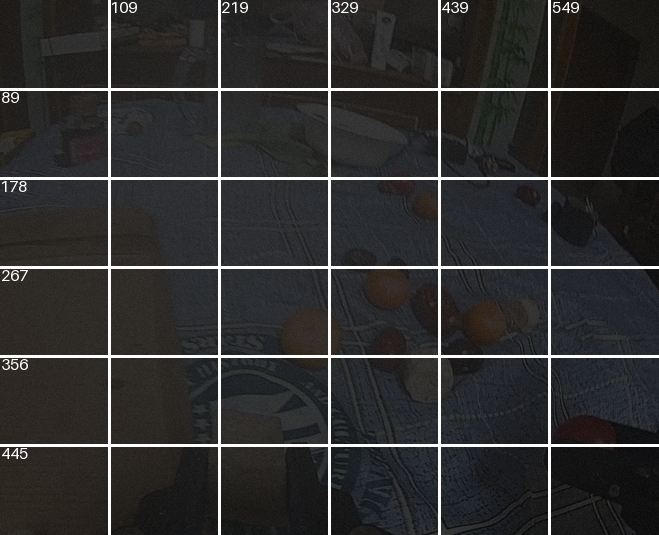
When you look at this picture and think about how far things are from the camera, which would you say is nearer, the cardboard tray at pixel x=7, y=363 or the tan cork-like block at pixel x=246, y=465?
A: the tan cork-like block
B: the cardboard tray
A
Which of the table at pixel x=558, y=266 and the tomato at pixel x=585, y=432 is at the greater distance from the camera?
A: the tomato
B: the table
B
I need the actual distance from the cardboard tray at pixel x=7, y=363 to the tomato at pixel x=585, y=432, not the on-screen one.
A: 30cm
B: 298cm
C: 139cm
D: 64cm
A
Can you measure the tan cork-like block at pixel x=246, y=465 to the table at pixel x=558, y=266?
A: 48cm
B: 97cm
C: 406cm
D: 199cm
A
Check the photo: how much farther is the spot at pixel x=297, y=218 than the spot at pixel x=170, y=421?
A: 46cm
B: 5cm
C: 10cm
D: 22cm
D
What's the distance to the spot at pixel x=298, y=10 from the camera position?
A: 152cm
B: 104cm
B
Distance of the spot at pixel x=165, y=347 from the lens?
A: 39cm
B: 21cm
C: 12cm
B
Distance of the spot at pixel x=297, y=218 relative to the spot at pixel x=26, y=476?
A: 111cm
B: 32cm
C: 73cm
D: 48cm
B
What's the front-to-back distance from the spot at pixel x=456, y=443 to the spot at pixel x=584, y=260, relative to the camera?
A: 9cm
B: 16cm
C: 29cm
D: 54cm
C
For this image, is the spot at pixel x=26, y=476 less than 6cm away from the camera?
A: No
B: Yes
A
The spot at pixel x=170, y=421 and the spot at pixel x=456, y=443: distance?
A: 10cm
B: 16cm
B
